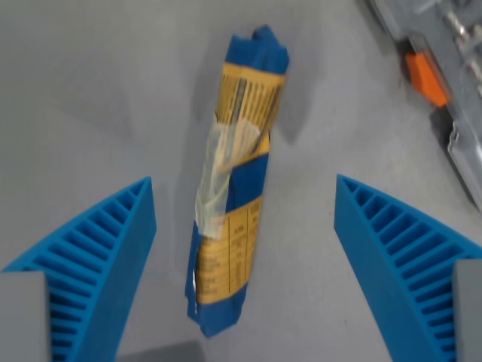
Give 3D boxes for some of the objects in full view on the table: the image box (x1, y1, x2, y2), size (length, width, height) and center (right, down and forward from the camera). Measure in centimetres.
1. blue and yellow wrapper: [185, 26, 289, 337]; [15.1, 3.3, 3.8]; [-0.4, 0.4, 22.8] cm

